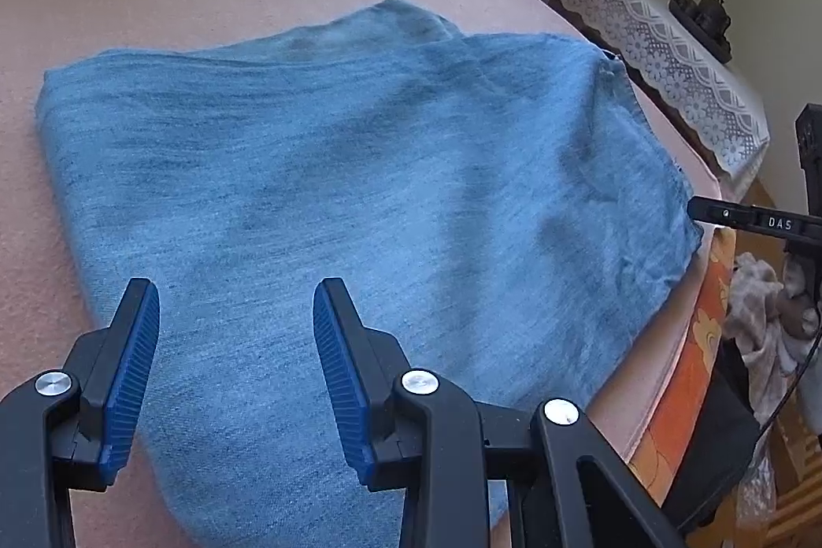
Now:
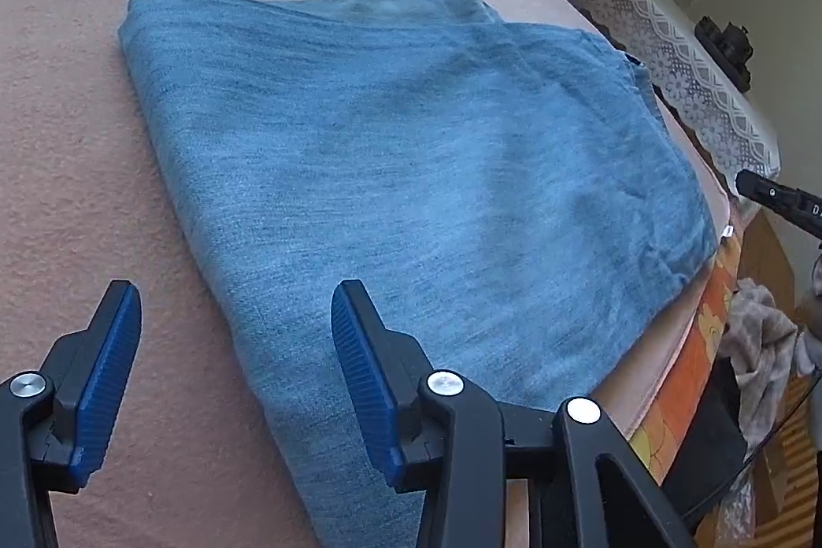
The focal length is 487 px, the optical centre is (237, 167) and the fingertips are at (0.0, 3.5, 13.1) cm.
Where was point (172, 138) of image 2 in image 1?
[78, 237]
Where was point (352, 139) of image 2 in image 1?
[284, 205]
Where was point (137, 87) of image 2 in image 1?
[51, 173]
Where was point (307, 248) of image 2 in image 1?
[221, 352]
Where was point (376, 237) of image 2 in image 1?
[307, 322]
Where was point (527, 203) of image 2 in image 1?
[485, 249]
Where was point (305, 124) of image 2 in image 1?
[229, 194]
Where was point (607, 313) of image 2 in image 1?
[579, 352]
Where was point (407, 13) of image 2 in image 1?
[354, 41]
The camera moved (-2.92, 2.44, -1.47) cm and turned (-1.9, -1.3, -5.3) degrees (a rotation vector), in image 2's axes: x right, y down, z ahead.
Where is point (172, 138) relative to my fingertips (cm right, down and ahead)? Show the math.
Same point in image 1: (78, 237)
Lens distortion: small
Without the rotation = (78, 237) rotated by (1.9, 1.3, 5.3) degrees = (86, 206)
Parallax in x = 86 - 172 = -86 px
Pixels from centre = 86 - 237 = -151 px
Depth = (focal length * move right - pixels from centre * move ahead) / parallax = (487 * (-2.92) - (-151) * (-1.47)) / (-86) = (-1422.04 - 221.97) / (-86) = -1644.01 / (-86) = 19.1 cm
Right of the camera = (x - centre x) * depth / focal length = (172 - 237) * 19.1 / 487 = -2.5 cm
Down from the camera = (y - centre y) * depth / focal length = (138 - 167) * 19.1 / 487 = -1.1 cm
Offset = (right, down, depth) - fingertips = (-2.5, -1.1, 19.1) - (0.0, 3.5, 13.1) = (-2.5, -4.6, 6.0) cm
Between the fingers? no
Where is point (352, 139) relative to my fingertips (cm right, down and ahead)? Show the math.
Same point in image 1: (284, 205)
Lens distortion: small
Without the rotation = (284, 205) rotated by (1.9, 1.3, 5.3) degrees = (292, 194)
Parallax in x = 292 - 352 = -60 px
Pixels from centre = 292 - 237 = 55 px
Depth = (focal length * move right - pixels from centre * move ahead) / parallax = (487 * (-2.92) - 55 * (-1.47)) / (-60) = (-1422.04 - (-80.85)) / (-60) = -1341.19 / (-60) = 22.4 cm
Right of the camera = (x - centre x) * depth / focal length = (352 - 237) * 22.4 / 487 = 5.3 cm
Down from the camera = (y - centre y) * depth / focal length = (139 - 167) * 22.4 / 487 = -1.3 cm
Offset = (right, down, depth) - fingertips = (5.3, -1.3, 22.4) - (0.0, 3.5, 13.1) = (5.3, -4.8, 9.3) cm
Between the fingers? no
